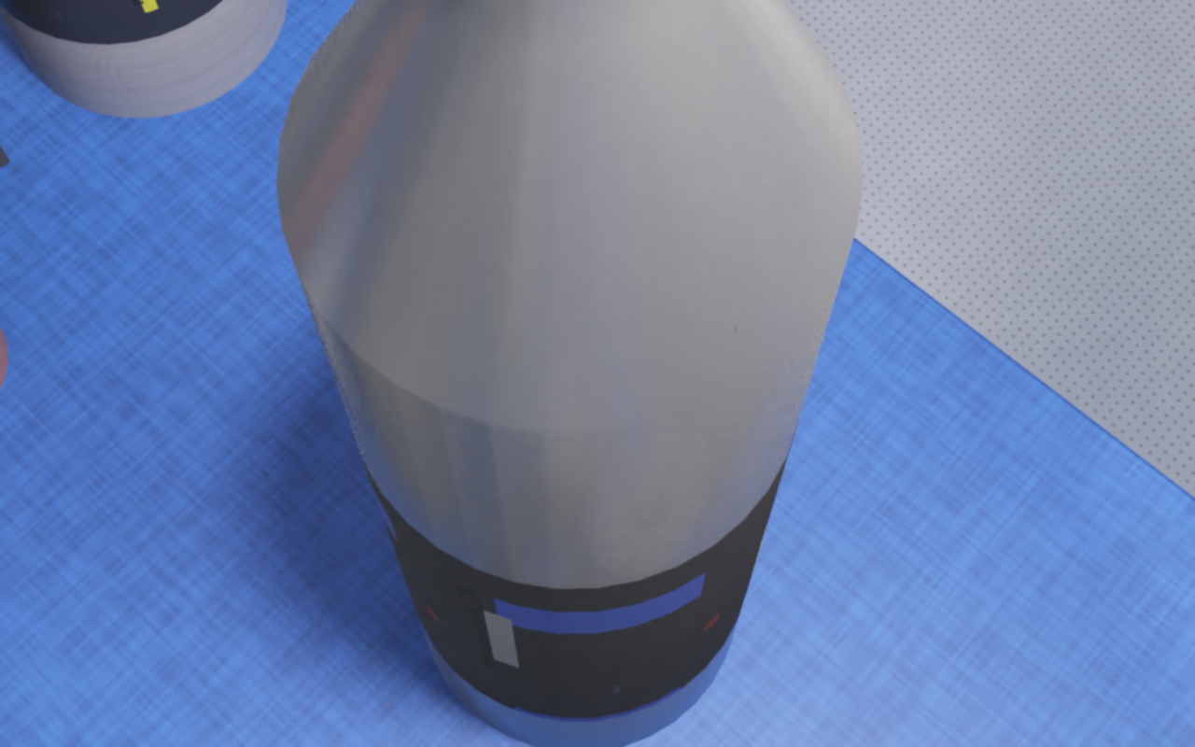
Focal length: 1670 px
Input: Estimate the distance from the camera to the spot at (1142, 251). Reply in plain English.
Output: The camera sees the spot at (1142, 251) at a depth of 141.7 cm.
Input: In the actual world, the spot at (410, 211) is how far from the spot at (532, 72)? Reply in plain English.
Output: Taking depth into account, the spot at (410, 211) and the spot at (532, 72) are 3.0 cm apart.
Input: From where this photo was taken, how far away is the spot at (414, 550)? Reply in plain English.
Output: In this image, the depth of the spot at (414, 550) is roughly 32.6 cm.
Input: Which is the closer of the two, the spot at (617, 567) or the spot at (410, 211)? Reply in plain English.
Output: Looking at the spot at (617, 567) and the spot at (410, 211), the camera sits closer to the spot at (410, 211).
Input: Distance of the spot at (241, 556) from the lens? Reply in plain English.
Output: The spot at (241, 556) is at a depth of 46.8 cm.
Input: Between the spot at (95, 162) and the spot at (532, 72), which is further from where the shot was taken? Reply in plain English.
Output: Depth comparison of the spot at (532, 72) and the spot at (95, 162): the farther is the spot at (95, 162).
Input: From the spot at (1142, 251), how far is the spot at (95, 162)? Reply in plain English.
Output: The straight-line distance between the spot at (1142, 251) and the spot at (95, 162) is 109.1 cm.
